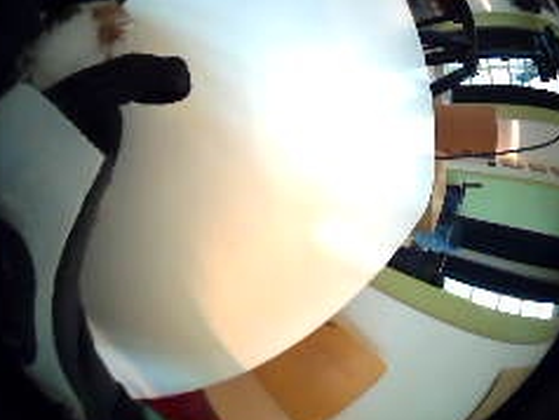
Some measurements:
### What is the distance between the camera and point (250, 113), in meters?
0.059 metres.

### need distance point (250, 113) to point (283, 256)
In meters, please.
That's roughly 0.060 metres.

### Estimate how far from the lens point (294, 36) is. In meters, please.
Looks like 0.056 metres.

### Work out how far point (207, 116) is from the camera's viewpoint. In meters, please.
0.053 metres from the camera.

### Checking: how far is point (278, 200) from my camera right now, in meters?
Its depth is about 0.070 metres.

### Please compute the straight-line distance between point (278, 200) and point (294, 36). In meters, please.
About 0.076 metres.

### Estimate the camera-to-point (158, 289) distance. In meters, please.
Close to 0.057 metres.

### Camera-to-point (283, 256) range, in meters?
Approximately 0.076 metres.

